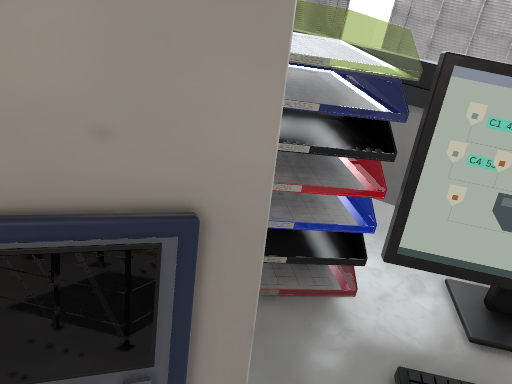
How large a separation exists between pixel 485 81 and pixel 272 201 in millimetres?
390

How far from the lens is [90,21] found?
0.253 meters

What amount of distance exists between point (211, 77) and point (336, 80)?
2.275 feet

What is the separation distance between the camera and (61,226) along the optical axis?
268mm

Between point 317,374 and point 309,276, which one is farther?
point 309,276

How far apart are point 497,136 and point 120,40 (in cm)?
64.7

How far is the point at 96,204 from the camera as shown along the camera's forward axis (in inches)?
11.17

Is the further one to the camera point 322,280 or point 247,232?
point 322,280

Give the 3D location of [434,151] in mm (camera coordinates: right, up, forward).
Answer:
(281, 64, 744)

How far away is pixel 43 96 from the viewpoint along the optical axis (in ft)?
0.839

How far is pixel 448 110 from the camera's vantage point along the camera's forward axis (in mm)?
725

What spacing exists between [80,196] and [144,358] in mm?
115

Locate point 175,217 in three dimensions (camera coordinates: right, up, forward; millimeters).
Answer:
(-50, -16, 294)

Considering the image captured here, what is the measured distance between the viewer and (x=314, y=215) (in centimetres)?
82.7

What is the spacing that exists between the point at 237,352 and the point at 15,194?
0.193 m

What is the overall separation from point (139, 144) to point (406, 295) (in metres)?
0.743

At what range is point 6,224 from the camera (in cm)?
25.8

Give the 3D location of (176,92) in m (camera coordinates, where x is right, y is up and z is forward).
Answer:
(-0.047, 0.059, 0.281)

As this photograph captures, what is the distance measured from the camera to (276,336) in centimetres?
73.3

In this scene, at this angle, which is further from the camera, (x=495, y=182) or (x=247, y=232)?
(x=495, y=182)

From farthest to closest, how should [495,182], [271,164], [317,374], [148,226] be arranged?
1. [495,182]
2. [317,374]
3. [271,164]
4. [148,226]

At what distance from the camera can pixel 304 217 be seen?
81.5 centimetres

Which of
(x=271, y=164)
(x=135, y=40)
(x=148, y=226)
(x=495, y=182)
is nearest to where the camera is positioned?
(x=135, y=40)
